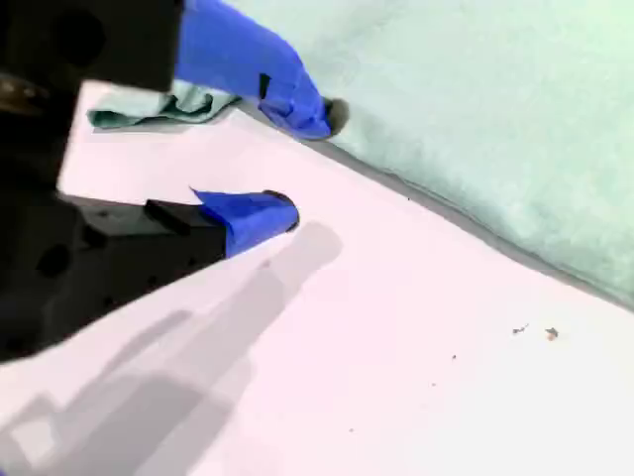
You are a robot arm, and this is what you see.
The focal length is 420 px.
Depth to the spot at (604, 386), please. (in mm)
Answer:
104 mm
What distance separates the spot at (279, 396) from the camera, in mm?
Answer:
123 mm
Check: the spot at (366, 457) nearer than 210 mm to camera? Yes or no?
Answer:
yes
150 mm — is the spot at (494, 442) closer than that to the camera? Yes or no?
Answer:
yes
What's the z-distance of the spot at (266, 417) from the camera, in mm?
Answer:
120 mm
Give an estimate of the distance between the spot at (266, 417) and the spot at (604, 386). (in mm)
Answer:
86 mm
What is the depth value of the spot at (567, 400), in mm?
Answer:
104 mm
